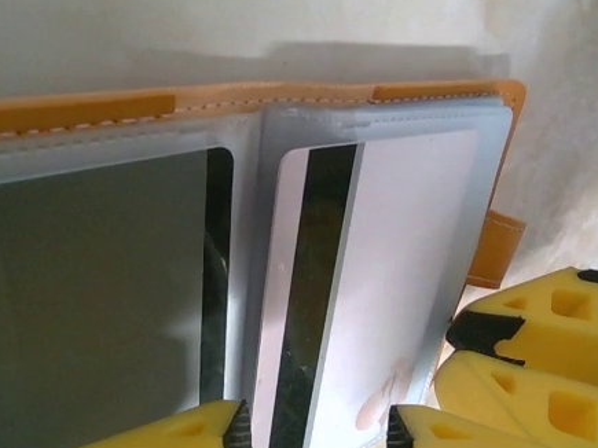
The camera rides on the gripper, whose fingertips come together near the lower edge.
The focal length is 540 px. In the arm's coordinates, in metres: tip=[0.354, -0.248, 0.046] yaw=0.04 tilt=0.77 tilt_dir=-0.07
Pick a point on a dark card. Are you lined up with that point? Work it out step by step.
Dark card: at (37, 311)
Where the gripper would land if lowered straight down: (261, 378)
Gap right in the picture ≈ -0.033 m
Gap up in the picture ≈ 0.032 m
Picture right, in the arm's axes = (cos(yaw), sin(yaw)) = (cos(0.04), sin(0.04)) = (0.999, 0.040)
Picture up, in the arm's axes = (-sin(yaw), cos(yaw)) = (-0.040, 0.999)
Move = gap right × picture right + gap up × picture up = -0.033 × (0.999, 0.040) + 0.032 × (-0.040, 0.999) = (-0.034, 0.031) m
Goal = tip + move = (0.354, -0.248) + (-0.034, 0.031) = (0.320, -0.217) m
Length of the move = √((-0.034)² + 0.031²) = 0.046 m
Lined up (within 0.02 m)? 0.046 ≥ 0.02, so no
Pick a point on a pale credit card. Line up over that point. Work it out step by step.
Pale credit card: at (393, 254)
Where the gripper would land if lowered straight down: (261, 378)
Gap right in the picture ≈ 0.035 m
Gap up in the picture ≈ 0.015 m
Picture right, in the arm's axes = (cos(yaw), sin(yaw)) = (cos(0.04), sin(0.04)) = (0.999, 0.040)
Picture up, in the arm's axes = (-sin(yaw), cos(yaw)) = (-0.040, 0.999)
Move = gap right × picture right + gap up × picture up = 0.035 × (0.999, 0.040) + 0.015 × (-0.040, 0.999) = (0.034, 0.016) m
Goal = tip + move = (0.354, -0.248) + (0.034, 0.016) = (0.388, -0.232) m
Length of the move = √(0.034² + 0.016²) = 0.038 m
Lined up before the move (within 0.02 m)? 0.038 ≥ 0.02, so no
